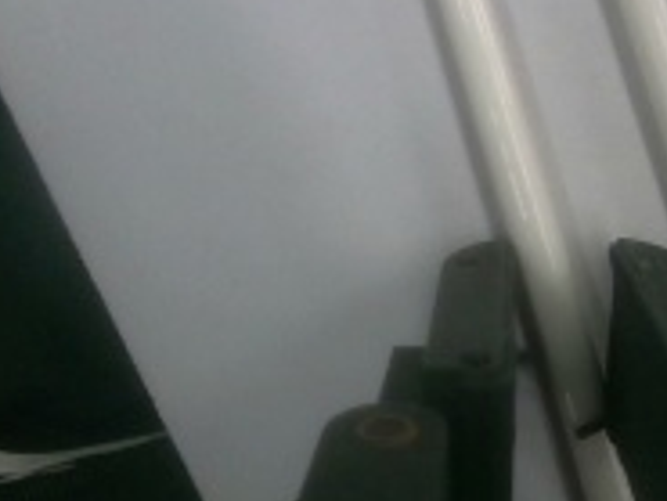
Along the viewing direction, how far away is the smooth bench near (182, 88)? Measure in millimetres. 110 mm
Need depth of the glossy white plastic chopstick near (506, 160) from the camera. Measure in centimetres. 10.4 cm
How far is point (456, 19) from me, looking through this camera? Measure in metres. 0.103 m
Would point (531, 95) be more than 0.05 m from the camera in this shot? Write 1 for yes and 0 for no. 1
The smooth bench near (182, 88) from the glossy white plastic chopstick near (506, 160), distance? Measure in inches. 1.7 in
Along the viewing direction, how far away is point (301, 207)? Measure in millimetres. 110 mm
